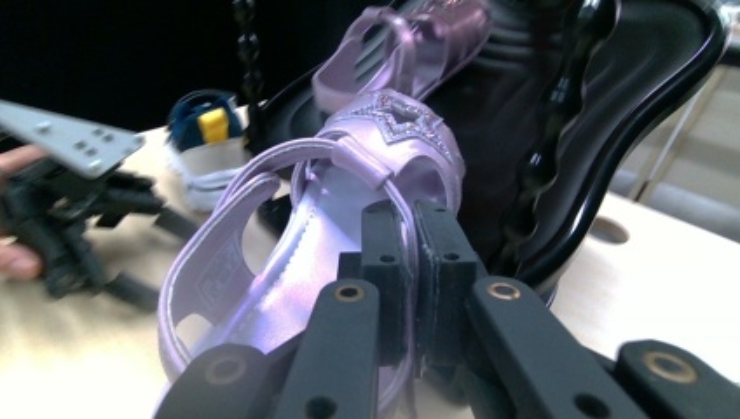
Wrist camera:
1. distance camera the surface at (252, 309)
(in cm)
14.0 cm
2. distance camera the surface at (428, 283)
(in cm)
8.4 cm
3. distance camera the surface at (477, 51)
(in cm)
30.6 cm
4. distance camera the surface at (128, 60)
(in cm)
116.7 cm
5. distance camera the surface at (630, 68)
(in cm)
26.0 cm
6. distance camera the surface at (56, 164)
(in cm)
24.9 cm
